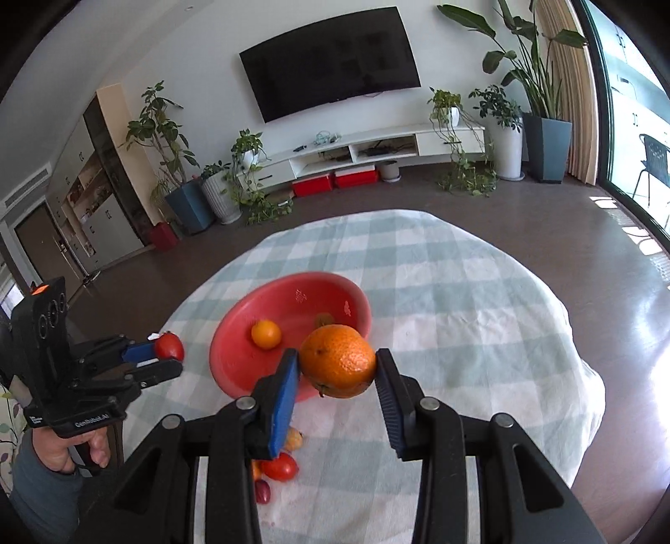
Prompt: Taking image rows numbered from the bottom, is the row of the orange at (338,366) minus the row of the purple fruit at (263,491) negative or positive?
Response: positive

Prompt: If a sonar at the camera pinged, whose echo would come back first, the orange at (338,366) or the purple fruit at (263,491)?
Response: the orange

